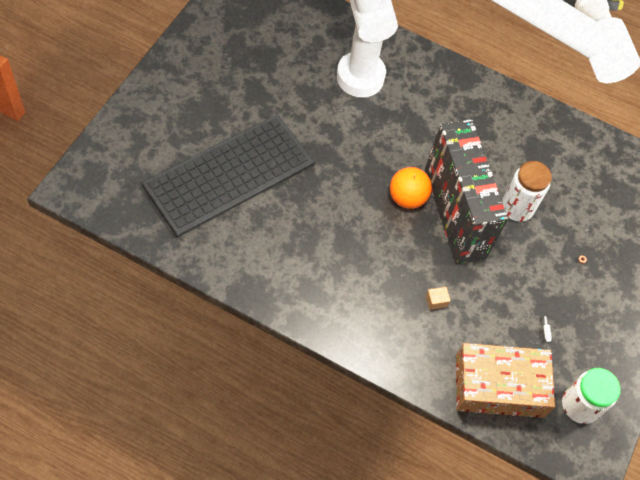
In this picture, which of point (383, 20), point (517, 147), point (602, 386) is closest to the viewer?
point (602, 386)

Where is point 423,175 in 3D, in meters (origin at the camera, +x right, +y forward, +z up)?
(0.191, 1.713, 0.119)

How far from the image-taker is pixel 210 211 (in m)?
1.70

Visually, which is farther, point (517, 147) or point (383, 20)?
point (517, 147)

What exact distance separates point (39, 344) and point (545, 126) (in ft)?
4.16

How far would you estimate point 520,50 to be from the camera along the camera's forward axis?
2.77 metres

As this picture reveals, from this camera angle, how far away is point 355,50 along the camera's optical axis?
1.78 metres

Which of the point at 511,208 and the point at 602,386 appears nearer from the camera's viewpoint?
the point at 602,386

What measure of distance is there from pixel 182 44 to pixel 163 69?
0.07m

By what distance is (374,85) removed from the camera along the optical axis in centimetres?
184.1

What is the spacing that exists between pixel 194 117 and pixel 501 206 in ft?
2.04

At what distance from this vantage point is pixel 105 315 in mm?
2265

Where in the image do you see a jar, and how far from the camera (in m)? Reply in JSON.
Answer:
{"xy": [526, 190], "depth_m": 1.670}

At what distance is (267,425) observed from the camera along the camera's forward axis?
2.17 meters

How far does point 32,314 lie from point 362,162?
3.148ft

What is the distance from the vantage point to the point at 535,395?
5.048ft

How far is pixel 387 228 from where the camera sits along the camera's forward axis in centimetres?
173.1

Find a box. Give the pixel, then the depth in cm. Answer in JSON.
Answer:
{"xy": [504, 380], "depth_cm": 154.6}

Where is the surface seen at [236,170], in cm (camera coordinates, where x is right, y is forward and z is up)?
(-15.6, 174.1, 13.0)
